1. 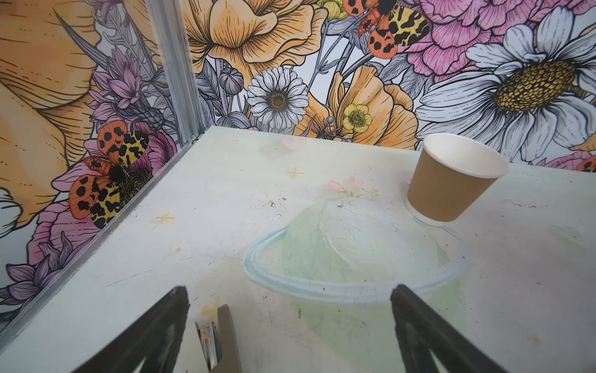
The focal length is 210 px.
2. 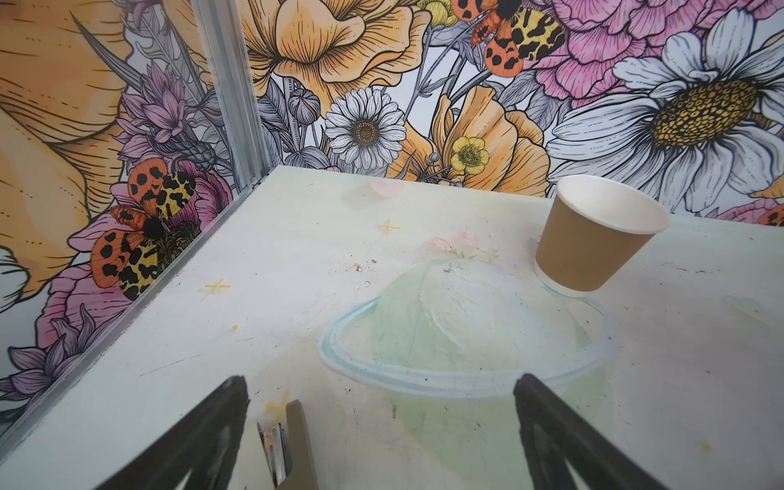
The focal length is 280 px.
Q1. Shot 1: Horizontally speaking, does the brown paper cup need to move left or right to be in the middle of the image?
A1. left

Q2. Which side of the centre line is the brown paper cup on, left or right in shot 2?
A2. right

